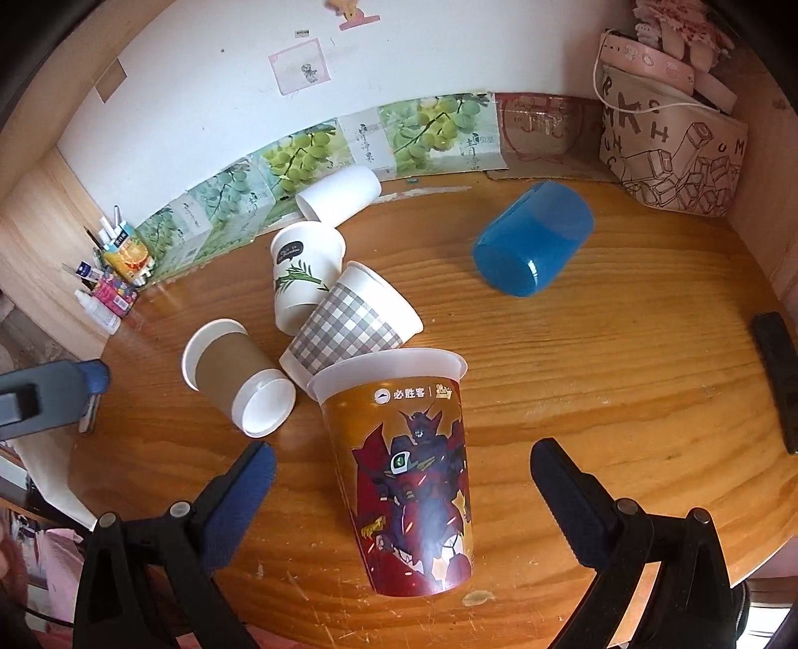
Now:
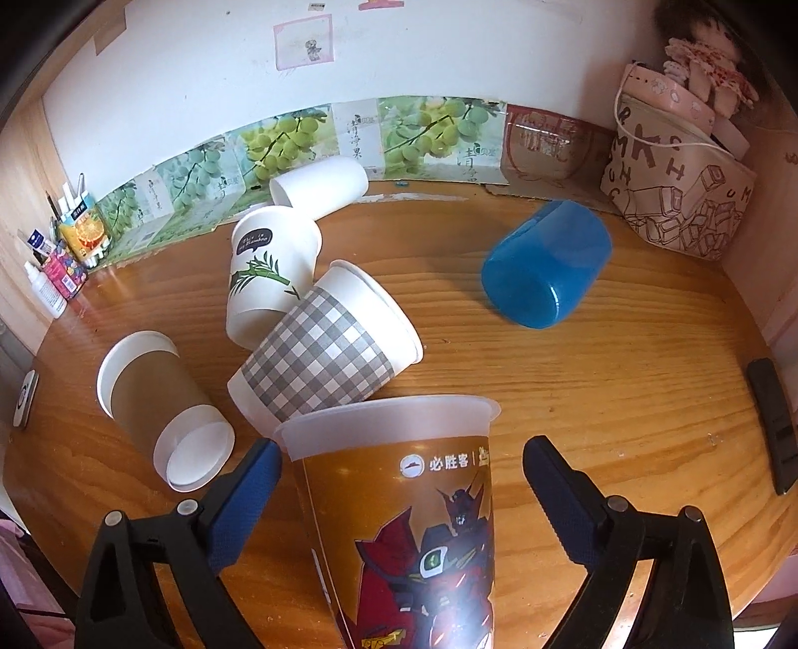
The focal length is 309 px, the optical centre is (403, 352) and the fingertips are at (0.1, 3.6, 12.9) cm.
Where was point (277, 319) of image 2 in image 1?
[311, 310]
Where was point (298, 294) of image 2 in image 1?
[328, 289]
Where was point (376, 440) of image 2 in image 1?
[362, 381]
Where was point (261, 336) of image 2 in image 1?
[301, 323]
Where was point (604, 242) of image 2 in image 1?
[586, 214]
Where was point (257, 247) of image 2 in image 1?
[292, 257]
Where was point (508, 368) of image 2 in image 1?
[504, 331]
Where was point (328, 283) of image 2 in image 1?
[345, 279]
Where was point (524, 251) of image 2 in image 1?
[507, 233]
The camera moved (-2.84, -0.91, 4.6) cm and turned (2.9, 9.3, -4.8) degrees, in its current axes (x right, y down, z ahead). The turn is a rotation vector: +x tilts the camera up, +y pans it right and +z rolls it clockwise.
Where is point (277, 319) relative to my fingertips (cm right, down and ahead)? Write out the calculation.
Same point in image 1: (311, 310)
Lens distortion: too large to triangulate
Depth ≈ 17.0 cm
Right of the camera ≈ -7.5 cm
Down from the camera ≈ -1.9 cm
Offset = (right, down, depth) − fingertips = (-7.5, -1.9, 17.0) − (0.1, 3.6, 12.9) = (-7.6, -5.5, 4.1) cm
Between the fingers? no
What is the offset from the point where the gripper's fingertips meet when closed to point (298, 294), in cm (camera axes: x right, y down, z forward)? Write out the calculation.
Same point in image 1: (328, 289)
Lens distortion: too large to triangulate
Depth ≈ 17.9 cm
Right of the camera ≈ -6.5 cm
Down from the camera ≈ -3.5 cm
Offset = (right, down, depth) − fingertips = (-6.5, -3.5, 17.9) − (0.1, 3.6, 12.9) = (-6.6, -7.1, 5.0) cm
Between the fingers? no
